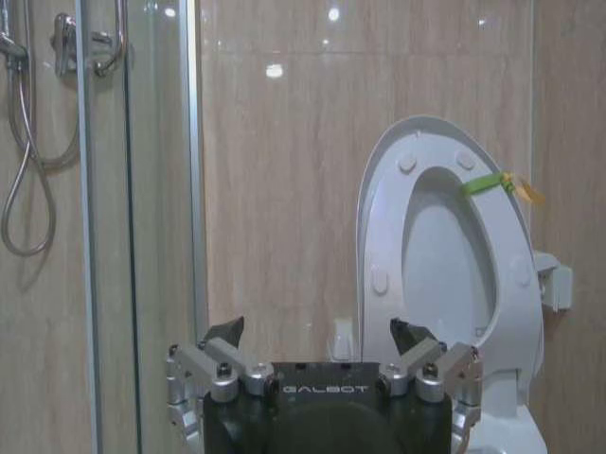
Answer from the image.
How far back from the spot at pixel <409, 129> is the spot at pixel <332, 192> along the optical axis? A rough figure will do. roughly 247 millimeters
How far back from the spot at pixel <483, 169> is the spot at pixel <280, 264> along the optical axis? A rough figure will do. roughly 284 millimeters
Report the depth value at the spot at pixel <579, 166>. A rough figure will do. roughly 846 millimeters
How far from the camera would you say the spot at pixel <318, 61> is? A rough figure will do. roughly 958 millimeters
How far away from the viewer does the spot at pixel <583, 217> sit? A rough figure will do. roughly 834 millimeters
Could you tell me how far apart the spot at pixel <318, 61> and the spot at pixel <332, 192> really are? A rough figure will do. roughly 311 millimeters
